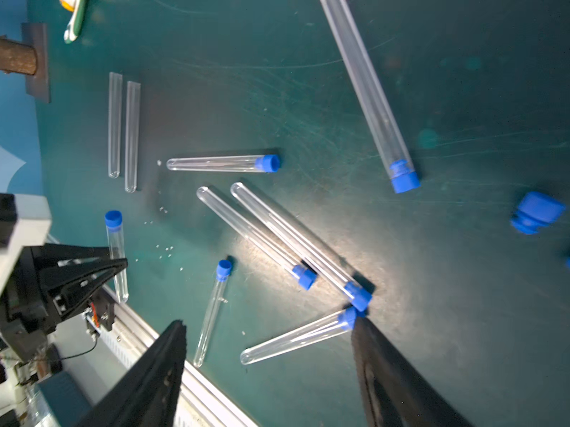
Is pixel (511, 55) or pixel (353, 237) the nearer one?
Pixel (511, 55) is in front.
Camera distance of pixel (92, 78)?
36.3 centimeters.
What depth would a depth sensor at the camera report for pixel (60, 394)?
Close to 58.4 centimeters.
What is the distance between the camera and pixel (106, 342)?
It's roughly 48.2 centimeters from the lens.
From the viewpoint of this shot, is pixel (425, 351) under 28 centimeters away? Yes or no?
yes
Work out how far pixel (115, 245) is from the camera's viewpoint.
25.5 centimeters from the camera.
